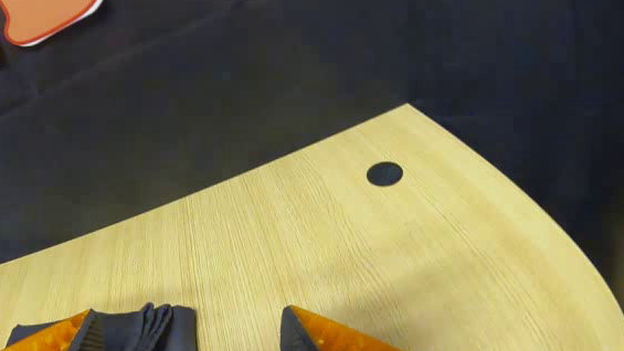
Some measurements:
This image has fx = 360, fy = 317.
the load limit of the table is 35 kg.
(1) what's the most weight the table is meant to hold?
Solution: the table's load limit is 35 kg.
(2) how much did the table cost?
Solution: can't tell from the photo
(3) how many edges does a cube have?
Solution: twelve edges
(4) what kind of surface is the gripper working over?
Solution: it's over a light wood-grain tabletop with a curved edge.
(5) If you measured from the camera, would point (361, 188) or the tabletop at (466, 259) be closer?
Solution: the tabletop at (466, 259)
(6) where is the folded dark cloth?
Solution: the dark cloth is lying on the table, near the gripper's fingers.
